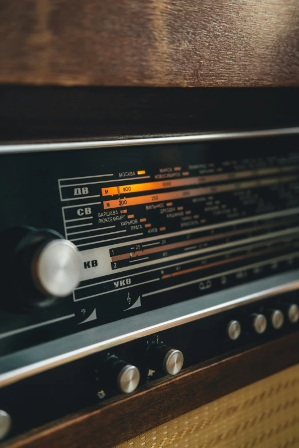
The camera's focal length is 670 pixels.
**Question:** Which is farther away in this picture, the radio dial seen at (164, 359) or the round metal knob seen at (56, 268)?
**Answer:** radio dial

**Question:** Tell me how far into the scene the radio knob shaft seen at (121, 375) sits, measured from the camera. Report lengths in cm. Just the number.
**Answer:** 32.8

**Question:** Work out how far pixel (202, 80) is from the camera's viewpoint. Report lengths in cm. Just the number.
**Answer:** 33.2

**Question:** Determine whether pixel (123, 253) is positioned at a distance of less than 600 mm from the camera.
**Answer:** Yes.

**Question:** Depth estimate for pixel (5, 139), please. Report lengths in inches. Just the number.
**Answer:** 12.3

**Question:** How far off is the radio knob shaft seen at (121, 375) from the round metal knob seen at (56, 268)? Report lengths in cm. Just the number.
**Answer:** 6.9

